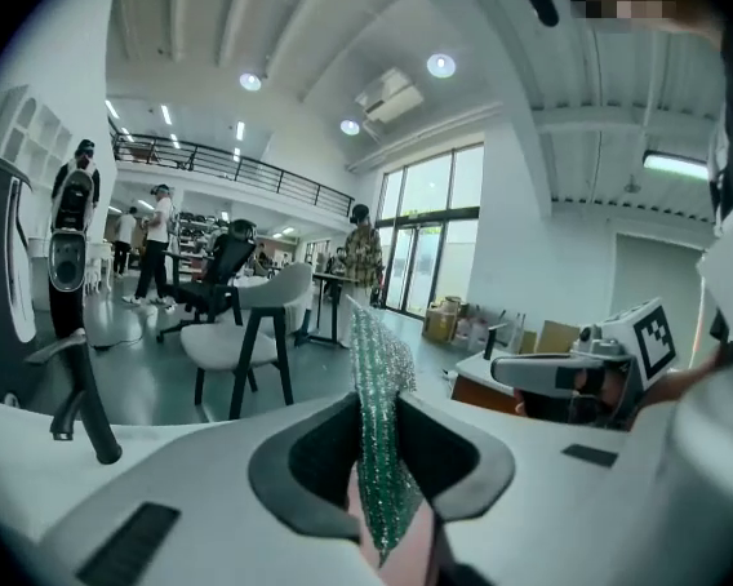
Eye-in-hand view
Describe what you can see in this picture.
A gripper holds a glittery striped item above a white surface in a bright, high-ceilinged workspace with chairs, people, tall windows and a railed upper level in the background.
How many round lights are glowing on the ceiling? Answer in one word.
Three
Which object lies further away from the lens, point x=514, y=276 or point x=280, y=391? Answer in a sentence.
It's point x=514, y=276.
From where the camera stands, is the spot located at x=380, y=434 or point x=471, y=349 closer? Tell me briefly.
the spot located at x=380, y=434
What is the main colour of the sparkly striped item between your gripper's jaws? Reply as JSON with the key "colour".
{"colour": "green"}
